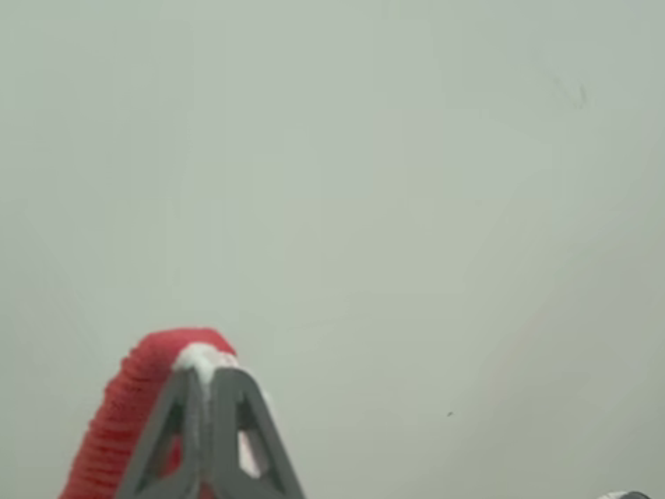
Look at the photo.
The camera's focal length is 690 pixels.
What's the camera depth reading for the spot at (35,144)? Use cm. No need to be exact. 41 cm or so.
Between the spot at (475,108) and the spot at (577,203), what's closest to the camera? That would be the spot at (475,108).
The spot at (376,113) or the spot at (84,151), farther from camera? The spot at (376,113) sits farther back.
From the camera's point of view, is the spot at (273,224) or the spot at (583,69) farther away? It's the spot at (583,69).
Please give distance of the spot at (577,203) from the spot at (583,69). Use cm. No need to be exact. It comes to 12 cm.
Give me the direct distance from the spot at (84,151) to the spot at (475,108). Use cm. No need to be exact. Best guess: 31 cm.
